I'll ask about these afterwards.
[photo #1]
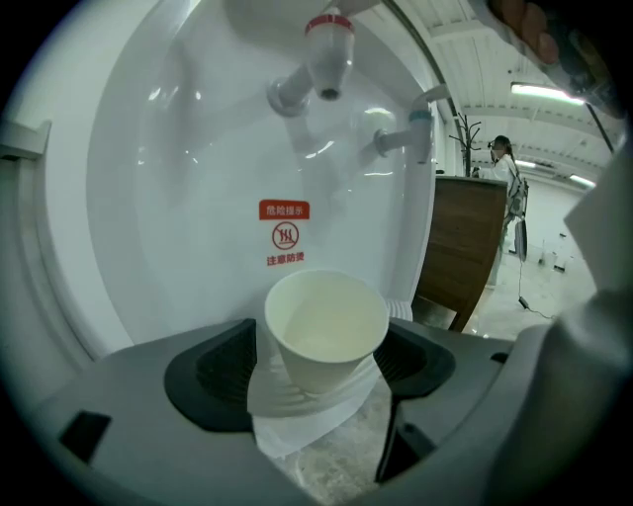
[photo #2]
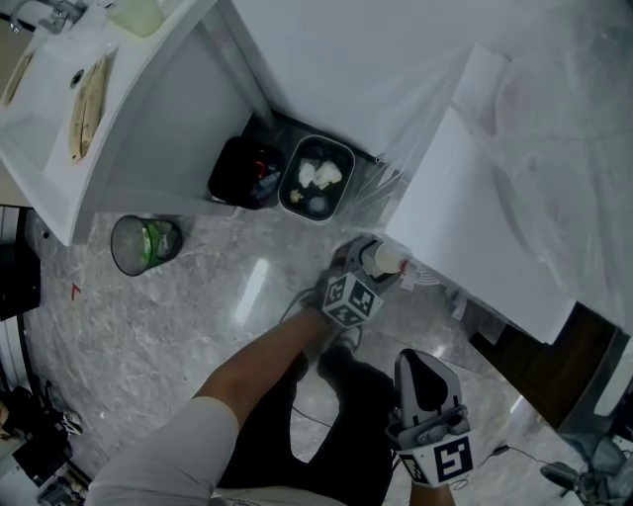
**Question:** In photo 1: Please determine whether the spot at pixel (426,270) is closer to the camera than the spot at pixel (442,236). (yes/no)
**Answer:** no

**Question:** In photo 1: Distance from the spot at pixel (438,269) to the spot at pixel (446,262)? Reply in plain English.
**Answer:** The distance separating the spot at pixel (446,262) and the spot at pixel (438,269) is roughly 4.9 cm.

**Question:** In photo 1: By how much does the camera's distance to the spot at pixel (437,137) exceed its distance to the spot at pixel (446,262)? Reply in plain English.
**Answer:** The depth of the spot at pixel (437,137) exceeds that of the spot at pixel (446,262) by 47.1 cm.

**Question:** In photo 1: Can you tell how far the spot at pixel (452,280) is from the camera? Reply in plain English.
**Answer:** The depth of the spot at pixel (452,280) is 52.4 cm.

